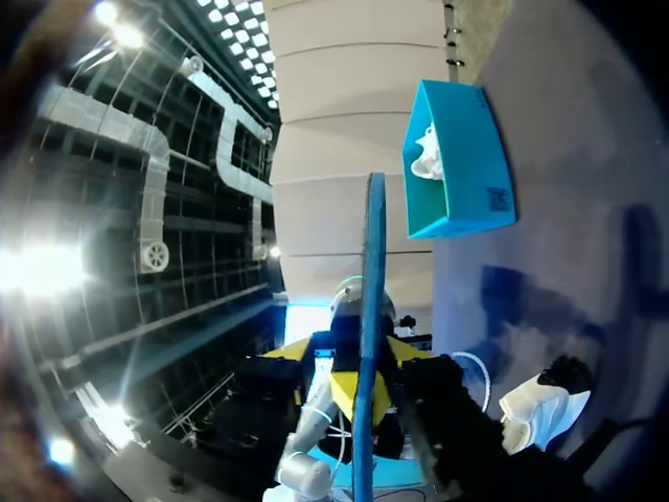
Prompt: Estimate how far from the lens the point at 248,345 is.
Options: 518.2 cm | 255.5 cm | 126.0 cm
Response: 518.2 cm

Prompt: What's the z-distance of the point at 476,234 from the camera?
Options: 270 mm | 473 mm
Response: 473 mm

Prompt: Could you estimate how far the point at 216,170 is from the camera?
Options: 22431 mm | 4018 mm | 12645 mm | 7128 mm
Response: 4018 mm

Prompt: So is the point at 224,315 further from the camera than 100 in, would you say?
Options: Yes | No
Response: Yes

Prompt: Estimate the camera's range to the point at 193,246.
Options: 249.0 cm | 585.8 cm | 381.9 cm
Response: 381.9 cm

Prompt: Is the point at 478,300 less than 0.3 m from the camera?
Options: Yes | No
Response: No

